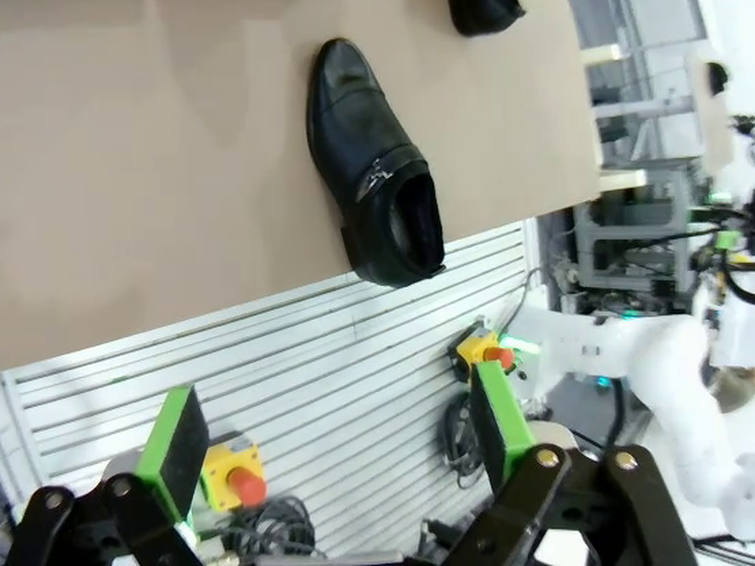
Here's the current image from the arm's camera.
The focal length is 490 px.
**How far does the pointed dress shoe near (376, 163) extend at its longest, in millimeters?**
I make the pointed dress shoe near (376, 163) about 269 millimeters.

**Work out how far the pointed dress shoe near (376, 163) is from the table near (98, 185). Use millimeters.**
Roughly 261 millimeters.

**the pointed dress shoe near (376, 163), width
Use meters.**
Roughly 0.104 meters.

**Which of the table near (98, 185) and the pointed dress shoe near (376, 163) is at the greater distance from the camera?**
The pointed dress shoe is further.

